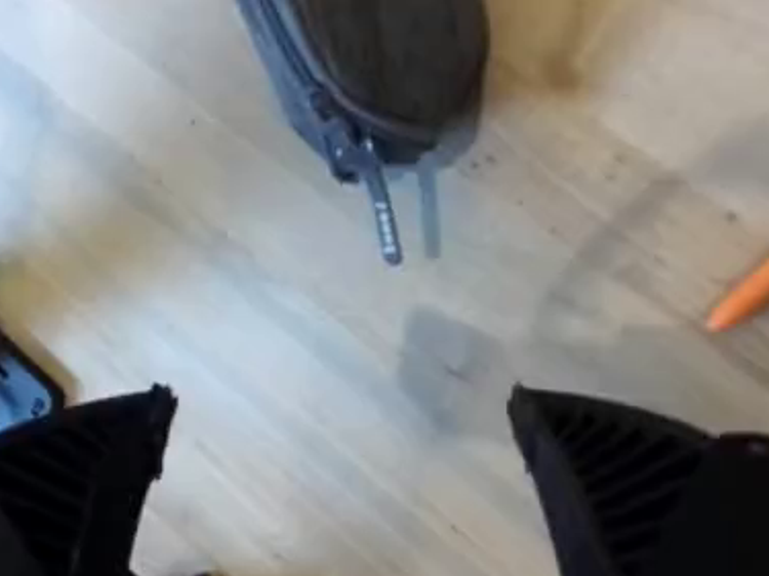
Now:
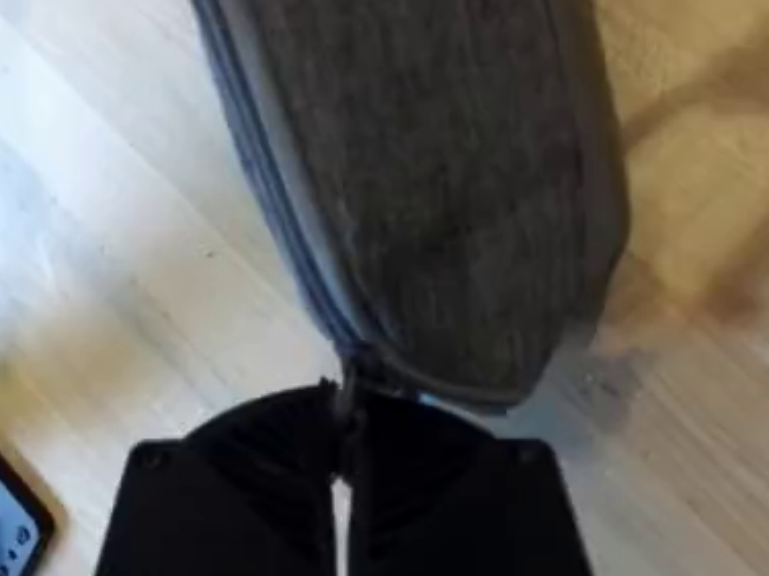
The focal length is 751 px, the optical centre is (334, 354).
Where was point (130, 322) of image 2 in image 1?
[127, 195]
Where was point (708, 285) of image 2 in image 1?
[545, 68]
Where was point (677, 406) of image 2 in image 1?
[536, 161]
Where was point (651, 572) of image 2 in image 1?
[533, 294]
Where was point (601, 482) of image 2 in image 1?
[493, 232]
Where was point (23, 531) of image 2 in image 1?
[38, 402]
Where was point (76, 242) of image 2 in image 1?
[80, 137]
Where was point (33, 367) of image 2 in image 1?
[44, 254]
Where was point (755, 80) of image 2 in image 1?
out of view
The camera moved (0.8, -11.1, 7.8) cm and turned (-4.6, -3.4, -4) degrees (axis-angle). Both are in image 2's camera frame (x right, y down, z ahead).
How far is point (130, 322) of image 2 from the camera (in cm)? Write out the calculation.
In image 1: (127, 195)
Lens distortion: small
Corrected for the turn = (127, 195) rotated by (4.6, 3.4, 4) degrees = (184, 121)
Shift in y = 121 - 322 = -201 px
Pixels from centre = 121 - 354 = -233 px
Depth = (focal length × move down - pixels from centre × move ahead) / shift = (751 × (-11.1) - (-233) × 7.8) / (-201) = (-8336.1 - (-1817.4)) / (-201) = -6518.7 / (-201) = 32.4 cm
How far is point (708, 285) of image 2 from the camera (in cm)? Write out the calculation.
In image 1: (545, 68)
Lens distortion: small
Corrected for the turn = (545, 68) rotated by (4.6, 3.4, 4) degrees = (625, 8)
Shift in y = 8 - 285 = -277 px
Pixels from centre = 8 - 354 = -346 px
Depth = (focal length × move down - pixels from centre × move ahead) / shift = (751 × (-11.1) - (-346) × 7.8) / (-277) = (-8336.1 - (-2698.8)) / (-277) = -5637.3 / (-277) = 20.4 cm
